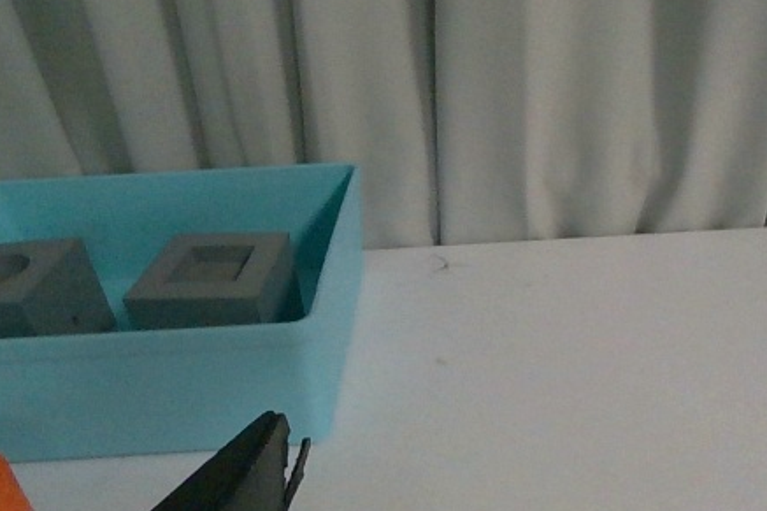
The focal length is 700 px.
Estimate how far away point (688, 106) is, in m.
0.620
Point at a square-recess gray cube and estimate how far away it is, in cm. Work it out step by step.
Position in the image: (230, 278)
Opposite edges: (137, 281), (291, 278)
Span in pixels = sqrt((291 - 137)**2 + (281 - 278)**2) = 154 px
Real span ~ 10.4 cm
Depth = focal length * real span / span in pixels = 700 * 10.4 / 154 = 47.3 cm
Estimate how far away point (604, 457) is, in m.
0.449
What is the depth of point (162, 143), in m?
0.601
